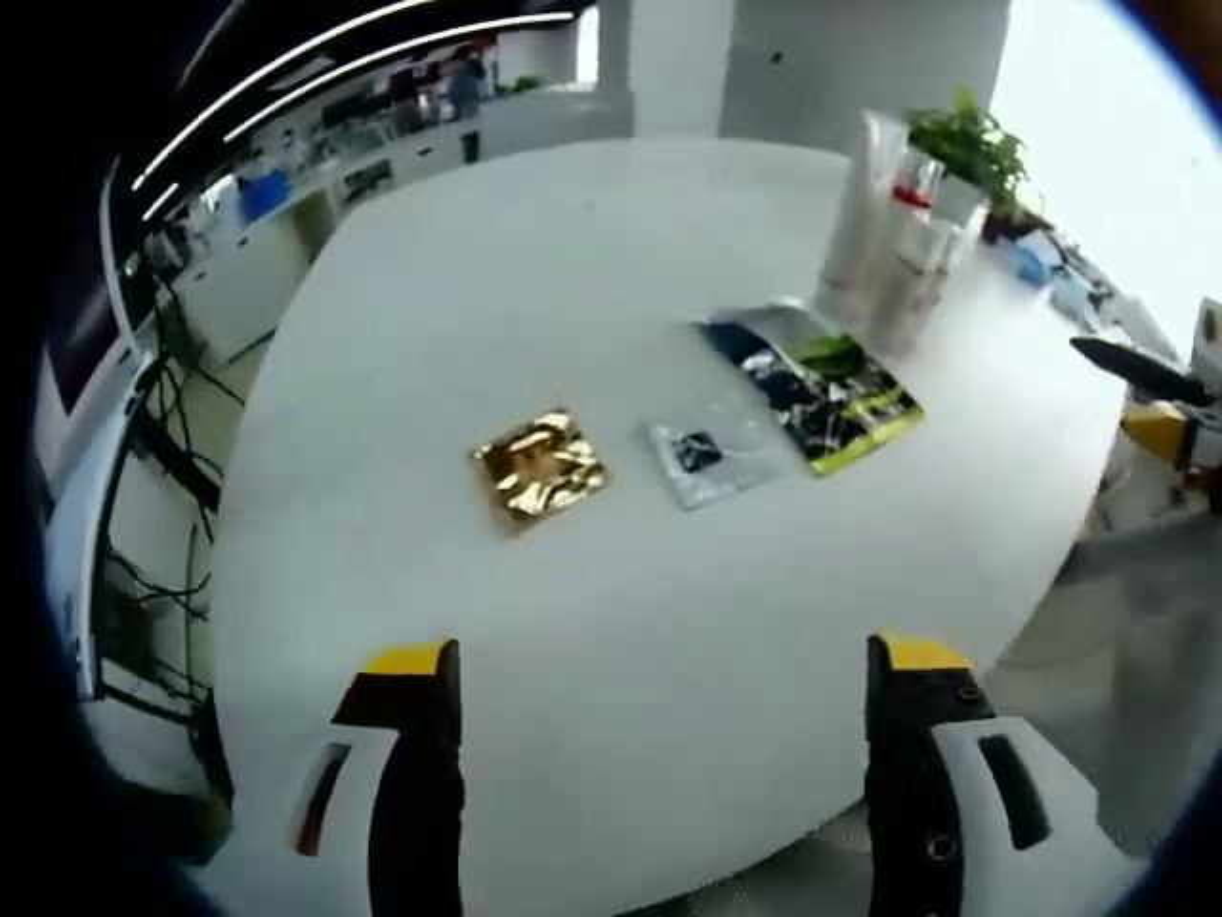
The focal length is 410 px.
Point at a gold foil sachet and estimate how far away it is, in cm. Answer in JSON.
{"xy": [541, 467], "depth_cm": 21.7}
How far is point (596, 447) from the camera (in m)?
0.225
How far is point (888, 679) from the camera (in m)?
0.073
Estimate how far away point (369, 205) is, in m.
0.587
